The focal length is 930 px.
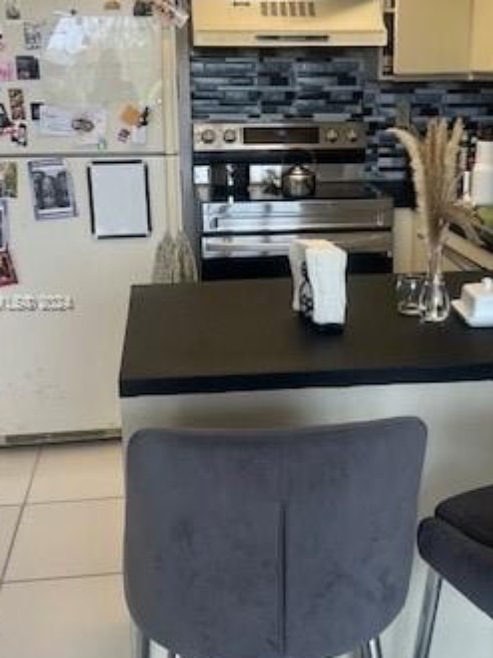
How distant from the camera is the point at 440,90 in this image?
4185 millimetres

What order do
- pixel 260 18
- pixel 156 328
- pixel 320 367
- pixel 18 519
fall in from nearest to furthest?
1. pixel 320 367
2. pixel 156 328
3. pixel 18 519
4. pixel 260 18

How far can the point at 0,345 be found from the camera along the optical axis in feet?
11.5

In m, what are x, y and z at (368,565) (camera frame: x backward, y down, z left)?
(-1.33, 0.34, -0.18)

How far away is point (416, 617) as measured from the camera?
1.86m

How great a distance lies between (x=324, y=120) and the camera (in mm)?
4148

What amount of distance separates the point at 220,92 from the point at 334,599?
317 centimetres

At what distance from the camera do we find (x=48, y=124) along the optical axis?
11.0 feet

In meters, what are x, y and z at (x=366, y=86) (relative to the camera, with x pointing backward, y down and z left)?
(-4.18, -1.11, -0.55)

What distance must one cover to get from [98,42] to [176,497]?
2.40 metres

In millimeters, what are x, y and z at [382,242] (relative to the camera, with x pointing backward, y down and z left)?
(-3854, -366, -572)

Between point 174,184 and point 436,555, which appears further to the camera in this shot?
point 174,184

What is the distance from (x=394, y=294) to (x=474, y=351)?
450 mm

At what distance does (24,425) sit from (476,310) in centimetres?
227

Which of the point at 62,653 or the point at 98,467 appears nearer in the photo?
the point at 62,653

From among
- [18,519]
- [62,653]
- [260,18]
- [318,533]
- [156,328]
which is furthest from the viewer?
[260,18]

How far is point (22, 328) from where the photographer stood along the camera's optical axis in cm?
352

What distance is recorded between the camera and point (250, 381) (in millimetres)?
1533

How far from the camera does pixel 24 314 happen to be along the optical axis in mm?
3501

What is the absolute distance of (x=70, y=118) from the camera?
3.34 m

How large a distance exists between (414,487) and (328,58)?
317 centimetres

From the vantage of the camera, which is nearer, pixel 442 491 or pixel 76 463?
pixel 442 491

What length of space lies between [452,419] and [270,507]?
62cm
